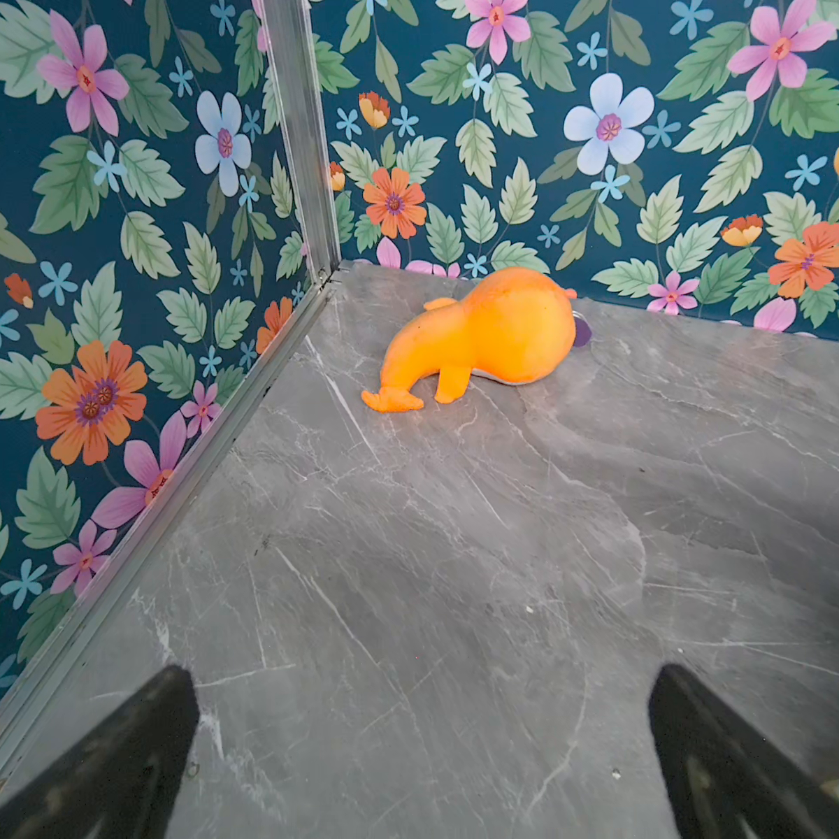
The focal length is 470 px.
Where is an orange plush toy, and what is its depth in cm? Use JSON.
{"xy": [503, 333], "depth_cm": 44.8}
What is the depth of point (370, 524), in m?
0.395
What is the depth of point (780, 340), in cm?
54.3
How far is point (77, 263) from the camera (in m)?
0.358
